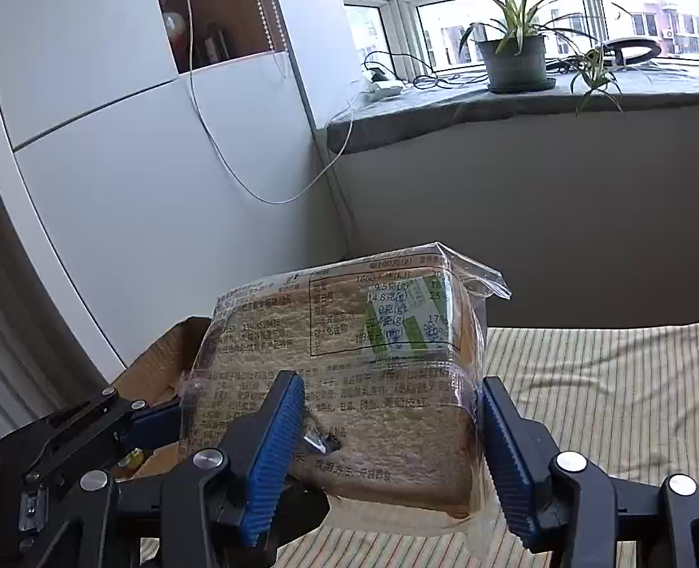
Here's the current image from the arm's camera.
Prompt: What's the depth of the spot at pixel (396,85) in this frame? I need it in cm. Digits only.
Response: 103.9

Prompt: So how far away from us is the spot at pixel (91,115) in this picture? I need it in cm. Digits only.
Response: 43.6

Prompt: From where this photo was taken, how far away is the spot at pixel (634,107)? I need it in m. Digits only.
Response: 0.515

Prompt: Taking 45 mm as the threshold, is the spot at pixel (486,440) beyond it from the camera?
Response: yes

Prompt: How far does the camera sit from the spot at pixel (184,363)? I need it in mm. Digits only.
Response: 533

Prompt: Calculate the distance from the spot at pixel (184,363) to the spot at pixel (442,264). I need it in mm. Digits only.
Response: 504

